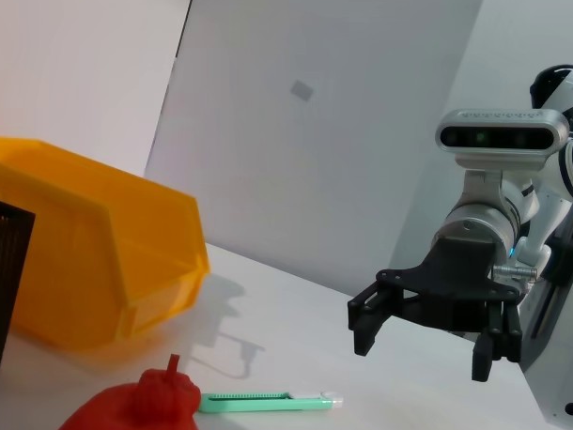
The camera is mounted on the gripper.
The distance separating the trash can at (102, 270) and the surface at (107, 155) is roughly 0.389 meters.
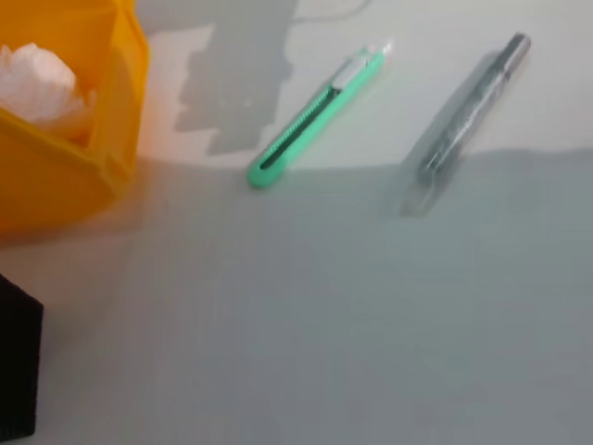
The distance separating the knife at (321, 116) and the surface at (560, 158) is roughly 0.130 meters.
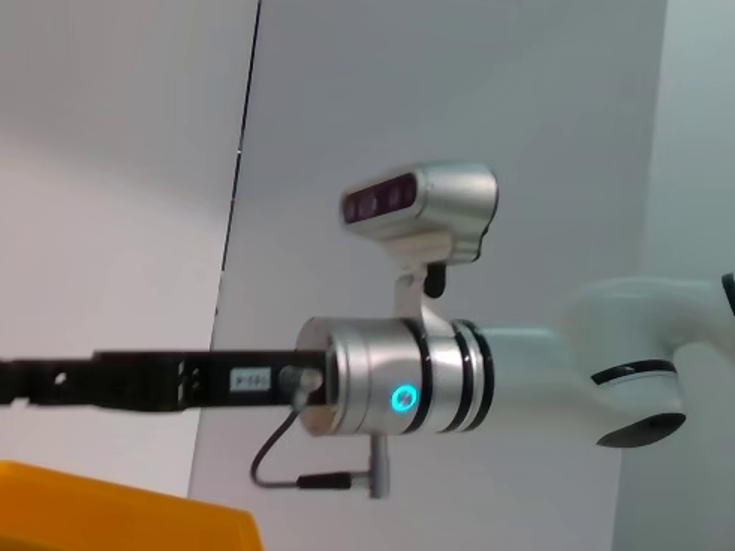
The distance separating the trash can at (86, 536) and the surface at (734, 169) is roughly 2.143 meters.
